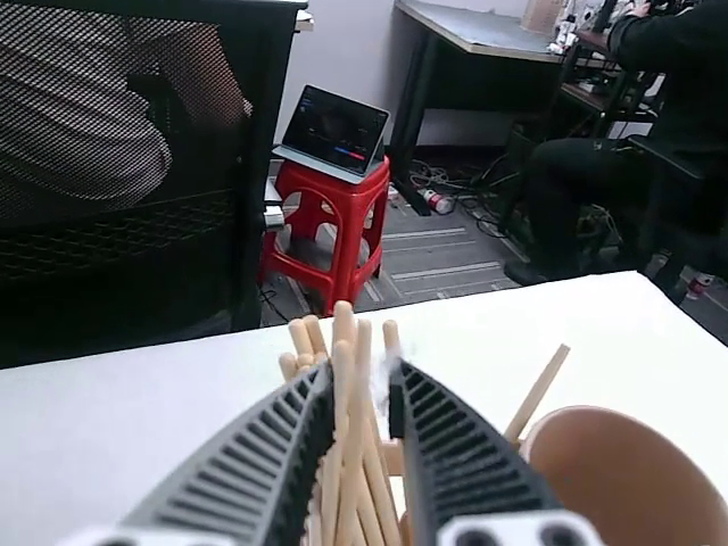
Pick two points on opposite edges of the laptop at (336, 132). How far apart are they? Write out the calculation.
Actual size: about 20.3 cm
Edge pixels: (322, 171), (349, 99)
Size in the image = sqrt((349 - 322)^2 + (171 - 99)^2) = 77 px
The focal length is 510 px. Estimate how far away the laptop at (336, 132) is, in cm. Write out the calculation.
Distance = focal length * actual size / size in the image = 510 * 20.3 / 77 = 134.5 cm
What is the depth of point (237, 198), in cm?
68.8
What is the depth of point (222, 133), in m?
0.62
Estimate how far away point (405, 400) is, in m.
0.11
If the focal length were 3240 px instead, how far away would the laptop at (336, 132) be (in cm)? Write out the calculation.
Distance = focal length * actual size / size in the image = 3240 * 20.3 / 77 = 854.2 cm
